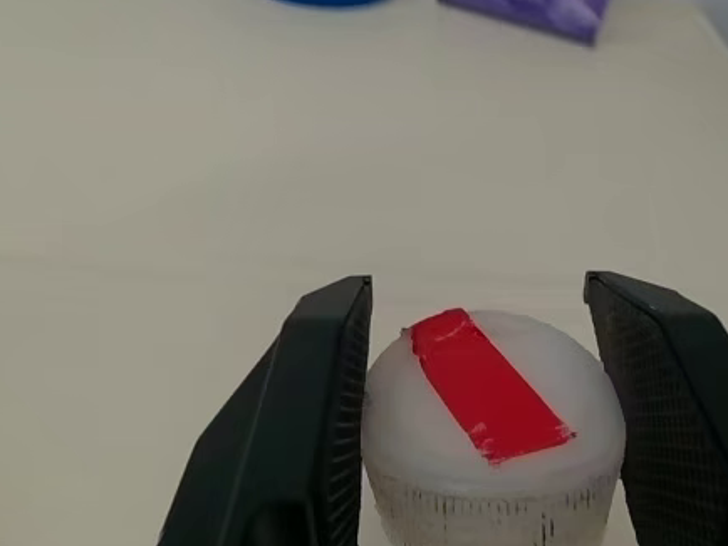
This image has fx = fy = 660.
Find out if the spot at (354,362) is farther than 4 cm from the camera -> yes
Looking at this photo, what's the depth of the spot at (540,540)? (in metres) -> 0.077 m
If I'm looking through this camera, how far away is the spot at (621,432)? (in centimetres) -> 7.8 cm
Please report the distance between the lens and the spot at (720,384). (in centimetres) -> 6.6 cm
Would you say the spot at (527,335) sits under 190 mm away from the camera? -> yes
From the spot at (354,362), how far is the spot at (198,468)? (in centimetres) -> 2.2 cm
